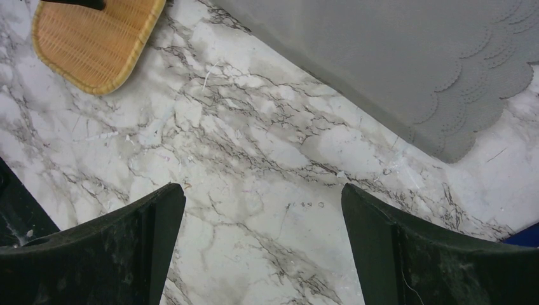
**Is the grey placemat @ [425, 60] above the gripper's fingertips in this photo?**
yes

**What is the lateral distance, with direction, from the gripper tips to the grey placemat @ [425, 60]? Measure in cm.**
right 14.8cm

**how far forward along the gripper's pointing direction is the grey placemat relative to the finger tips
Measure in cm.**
approximately 14.7cm

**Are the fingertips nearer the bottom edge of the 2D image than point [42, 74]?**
yes

